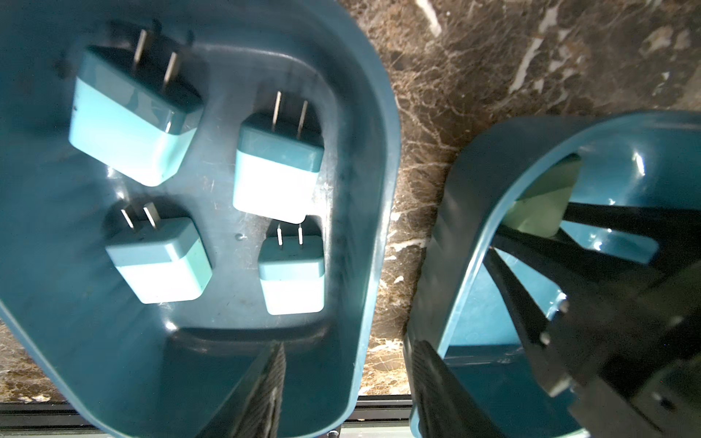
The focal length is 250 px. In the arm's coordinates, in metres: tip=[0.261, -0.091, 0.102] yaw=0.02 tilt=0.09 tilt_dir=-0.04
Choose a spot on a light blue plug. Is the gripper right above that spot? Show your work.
Light blue plug: at (281, 149)
Going straight down, the gripper lands at: (334, 232)
Error right in the picture ≈ -0.026 m
Error up in the picture ≈ 0.061 m
Picture right, in the arm's axes = (cos(yaw), sin(yaw)) = (cos(0.02), sin(0.02)) = (1.000, 0.020)
Picture up, in the arm's axes = (-sin(yaw), cos(yaw)) = (-0.020, 1.000)
Move = error right * picture right + error up * picture up = -0.026 * (1.000, 0.020) + 0.061 * (-0.020, 1.000) = (-0.027, 0.060) m
Target = tip + move = (0.261, -0.091) + (-0.027, 0.060) = (0.234, -0.031) m
Distance to move = sqrt((-0.027)^2 + 0.060^2) = 0.066 m
Lined up (within 0.02 m)? 0.066 >= 0.02, so no
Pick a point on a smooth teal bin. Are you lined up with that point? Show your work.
Smooth teal bin: at (147, 367)
Going straight down, the gripper lands at: (334, 232)
Error right in the picture ≈ -0.140 m
Error up in the picture ≈ -0.084 m
Picture right, in the arm's axes = (cos(yaw), sin(yaw)) = (cos(0.02), sin(0.02)) = (1.000, 0.020)
Picture up, in the arm's axes = (-sin(yaw), cos(yaw)) = (-0.020, 1.000)
Move = error right * picture right + error up * picture up = -0.140 * (1.000, 0.020) + (-0.084) * (-0.020, 1.000) = (-0.138, -0.087) m
Target = tip + move = (0.261, -0.091) + (-0.138, -0.087) = (0.123, -0.178) m
Distance to move = sqrt((-0.138)^2 + (-0.087)^2) = 0.163 m
Lined up (within 0.02 m)? 0.163 >= 0.02, so no
